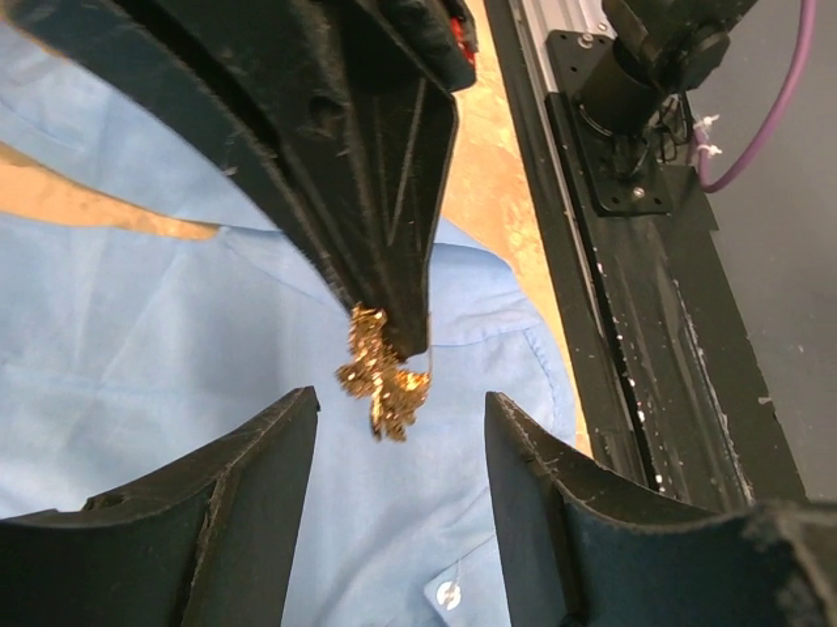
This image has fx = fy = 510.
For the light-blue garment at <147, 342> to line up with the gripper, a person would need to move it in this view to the right.
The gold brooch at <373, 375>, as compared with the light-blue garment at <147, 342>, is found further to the right in the image.
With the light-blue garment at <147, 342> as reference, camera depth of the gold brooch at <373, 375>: closer.
